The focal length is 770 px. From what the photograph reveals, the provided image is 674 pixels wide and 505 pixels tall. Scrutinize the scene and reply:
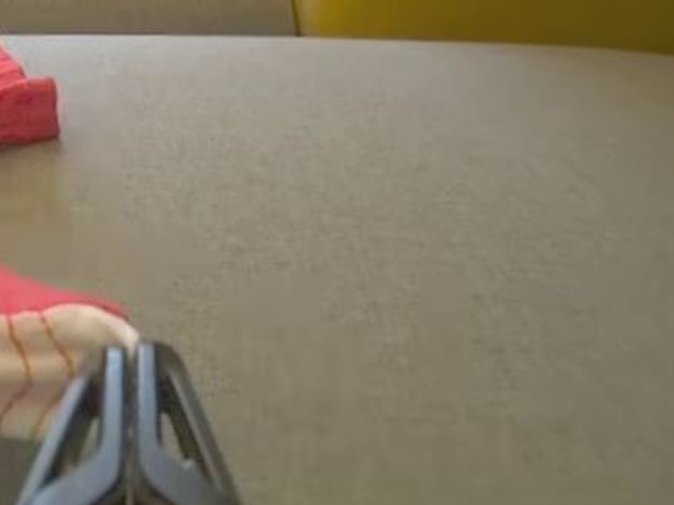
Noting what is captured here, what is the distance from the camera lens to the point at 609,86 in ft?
1.568

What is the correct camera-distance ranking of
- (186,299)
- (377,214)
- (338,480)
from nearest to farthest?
(338,480)
(186,299)
(377,214)

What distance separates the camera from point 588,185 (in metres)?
0.372

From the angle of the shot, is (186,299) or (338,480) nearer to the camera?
(338,480)

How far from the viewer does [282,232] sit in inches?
11.92

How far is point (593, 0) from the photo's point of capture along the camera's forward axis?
63.1 centimetres

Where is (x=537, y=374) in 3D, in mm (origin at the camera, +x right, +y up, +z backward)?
(62, -40, -272)

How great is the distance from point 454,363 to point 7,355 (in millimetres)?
160

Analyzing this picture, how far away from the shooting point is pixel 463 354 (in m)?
0.272

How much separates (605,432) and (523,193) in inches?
4.94

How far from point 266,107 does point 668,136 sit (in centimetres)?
19.3

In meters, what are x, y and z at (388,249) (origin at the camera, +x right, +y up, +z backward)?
(0.018, 0.001, -0.306)

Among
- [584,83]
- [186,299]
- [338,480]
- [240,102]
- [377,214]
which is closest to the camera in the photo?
[338,480]

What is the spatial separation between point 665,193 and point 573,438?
16.2 cm

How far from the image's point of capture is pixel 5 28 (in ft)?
1.879

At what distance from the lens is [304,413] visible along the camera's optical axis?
9.41 inches

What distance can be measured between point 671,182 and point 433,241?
0.425 feet

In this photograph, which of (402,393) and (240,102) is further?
(240,102)

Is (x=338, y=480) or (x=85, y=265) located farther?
(x=85, y=265)

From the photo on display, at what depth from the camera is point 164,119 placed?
1.159 feet

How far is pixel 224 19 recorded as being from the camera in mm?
637

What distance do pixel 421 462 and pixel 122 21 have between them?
479mm

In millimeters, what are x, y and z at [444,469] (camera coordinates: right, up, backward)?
(30, -63, -236)
